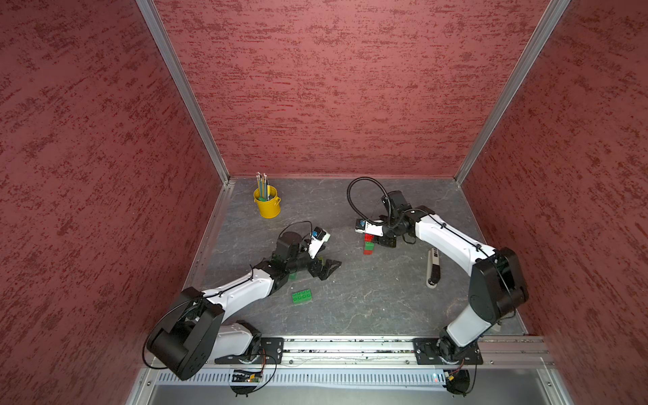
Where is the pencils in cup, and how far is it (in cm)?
(263, 186), 100.7 cm
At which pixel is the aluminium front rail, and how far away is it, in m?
(300, 352), 0.766 m
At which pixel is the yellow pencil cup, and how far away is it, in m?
(269, 204), 1.009 m
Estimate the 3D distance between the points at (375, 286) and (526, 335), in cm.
53.9
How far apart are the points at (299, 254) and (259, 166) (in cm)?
63.0
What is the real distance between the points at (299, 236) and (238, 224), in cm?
46.5
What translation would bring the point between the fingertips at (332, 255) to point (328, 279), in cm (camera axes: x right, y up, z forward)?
-1.5, -10.3, 6.3
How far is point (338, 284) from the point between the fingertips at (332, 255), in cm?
12.9
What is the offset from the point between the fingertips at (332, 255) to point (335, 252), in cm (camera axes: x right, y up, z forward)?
1.1, -1.7, 13.4
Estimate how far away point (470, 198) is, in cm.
118.8
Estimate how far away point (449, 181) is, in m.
1.228
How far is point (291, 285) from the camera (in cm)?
88.8
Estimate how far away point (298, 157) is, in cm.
115.9
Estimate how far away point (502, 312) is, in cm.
46.5
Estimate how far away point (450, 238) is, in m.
0.548
